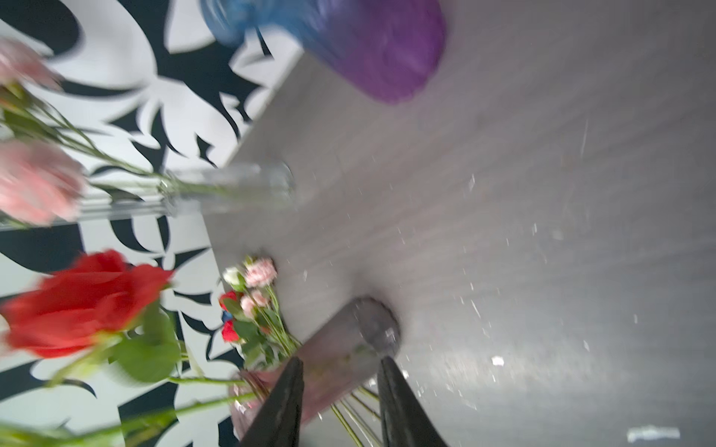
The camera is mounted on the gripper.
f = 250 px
[request] I want to know the distance between the gripper fingertips and the vase at <351, 27>. Measure in centimetres. Return JSON.
[reply] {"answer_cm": 22.8}
